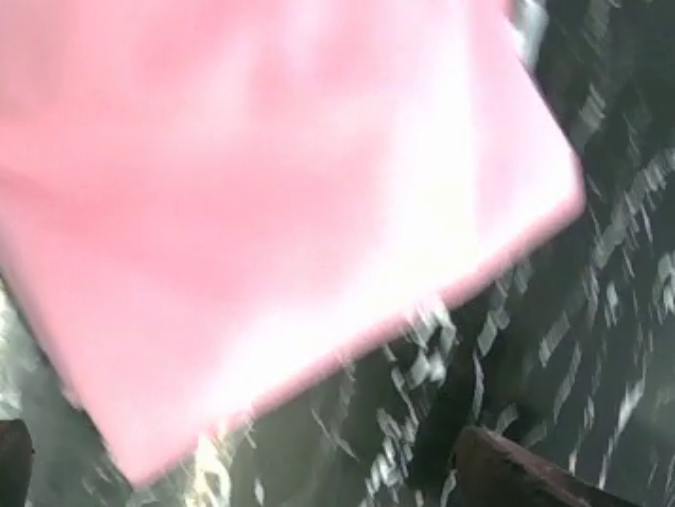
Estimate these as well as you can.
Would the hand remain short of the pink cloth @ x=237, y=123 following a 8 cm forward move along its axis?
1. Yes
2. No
1.
